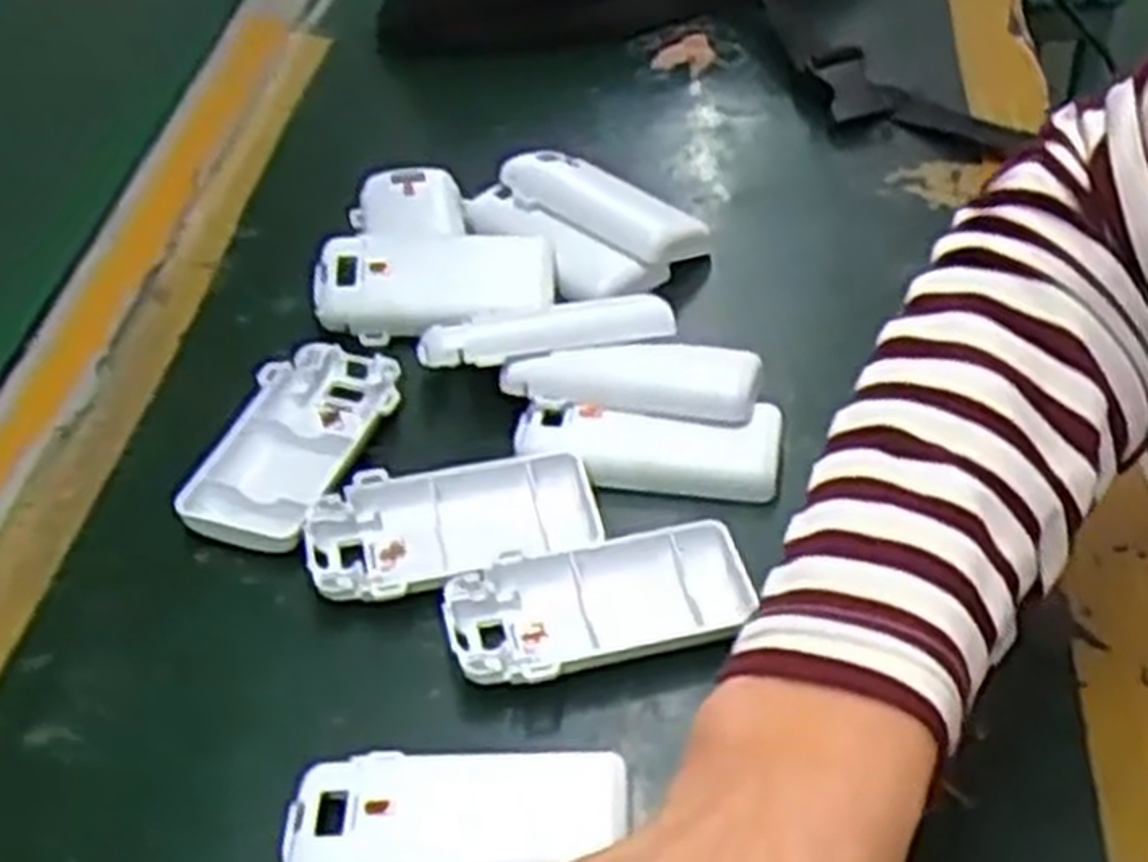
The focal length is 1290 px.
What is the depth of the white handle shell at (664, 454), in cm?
46.0
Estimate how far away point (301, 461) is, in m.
0.46
